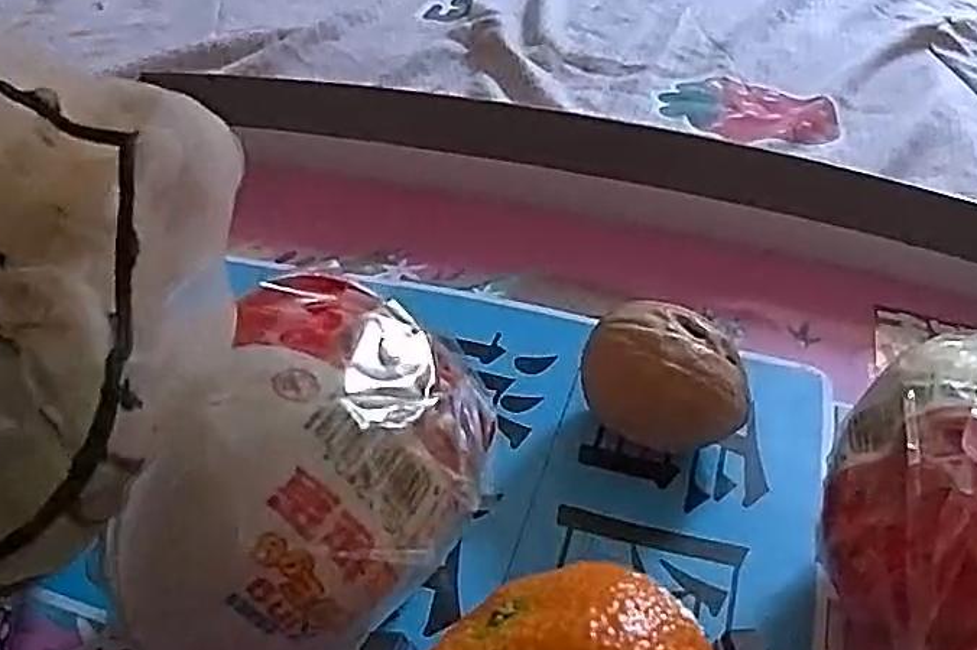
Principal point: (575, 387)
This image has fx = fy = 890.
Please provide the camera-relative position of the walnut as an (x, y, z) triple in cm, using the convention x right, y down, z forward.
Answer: (1.9, -0.9, 17.2)
